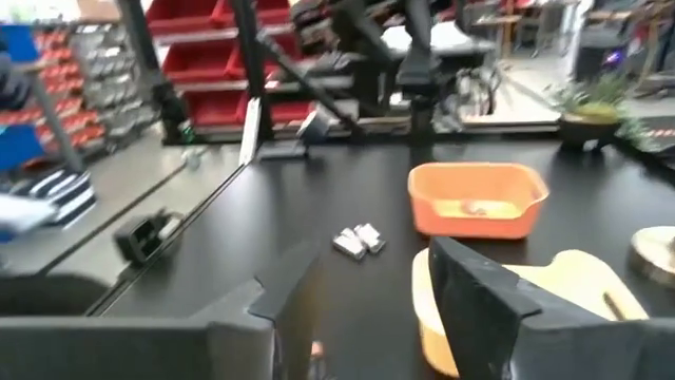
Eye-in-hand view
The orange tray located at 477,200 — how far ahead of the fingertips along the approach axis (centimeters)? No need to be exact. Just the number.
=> 38
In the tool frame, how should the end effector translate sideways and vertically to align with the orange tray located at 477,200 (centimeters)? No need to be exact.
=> 20 right, then 14 down
